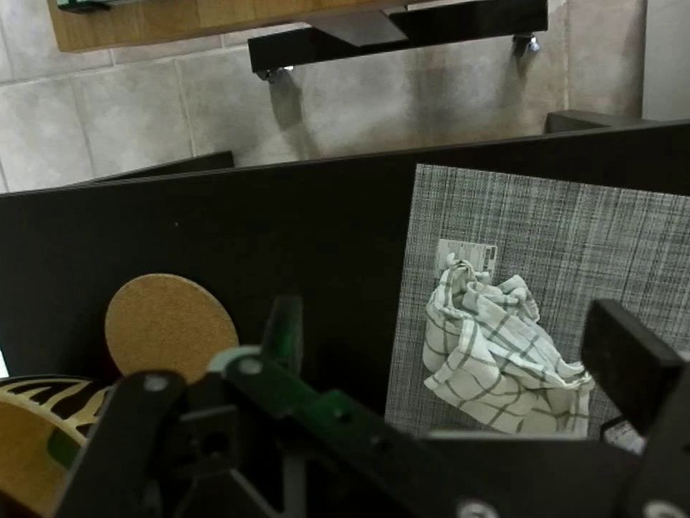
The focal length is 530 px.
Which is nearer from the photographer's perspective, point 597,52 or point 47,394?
point 47,394

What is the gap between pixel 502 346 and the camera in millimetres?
505

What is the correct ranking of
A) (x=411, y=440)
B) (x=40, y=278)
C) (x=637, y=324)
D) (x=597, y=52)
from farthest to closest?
(x=597, y=52) > (x=40, y=278) > (x=637, y=324) > (x=411, y=440)

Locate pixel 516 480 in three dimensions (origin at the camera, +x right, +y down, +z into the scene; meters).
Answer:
(0.028, 0.036, 0.086)

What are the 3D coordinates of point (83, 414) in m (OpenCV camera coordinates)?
(-0.288, 0.171, 0.577)

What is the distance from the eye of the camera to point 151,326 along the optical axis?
0.665 metres

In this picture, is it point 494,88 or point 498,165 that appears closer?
point 498,165

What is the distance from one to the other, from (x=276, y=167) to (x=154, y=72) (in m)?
0.964

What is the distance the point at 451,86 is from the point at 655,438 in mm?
1252

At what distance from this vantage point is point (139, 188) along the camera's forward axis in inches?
24.19

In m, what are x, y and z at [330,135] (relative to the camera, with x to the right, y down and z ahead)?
(-0.036, -0.310, 1.327)

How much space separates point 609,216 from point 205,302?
45.5 centimetres

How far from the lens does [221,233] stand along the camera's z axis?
61.0 centimetres

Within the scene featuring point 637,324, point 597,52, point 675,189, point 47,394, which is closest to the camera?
point 637,324

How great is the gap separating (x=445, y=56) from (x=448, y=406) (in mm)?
898

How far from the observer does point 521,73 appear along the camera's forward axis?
120.7cm

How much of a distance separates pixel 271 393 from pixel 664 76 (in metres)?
1.260

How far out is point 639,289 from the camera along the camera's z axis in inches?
20.78

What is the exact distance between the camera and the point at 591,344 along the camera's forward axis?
15.6 cm

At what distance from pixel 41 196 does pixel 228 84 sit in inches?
30.87

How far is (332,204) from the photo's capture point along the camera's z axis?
572mm

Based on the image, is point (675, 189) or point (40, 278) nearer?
point (675, 189)

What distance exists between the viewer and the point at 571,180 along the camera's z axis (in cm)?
51.4
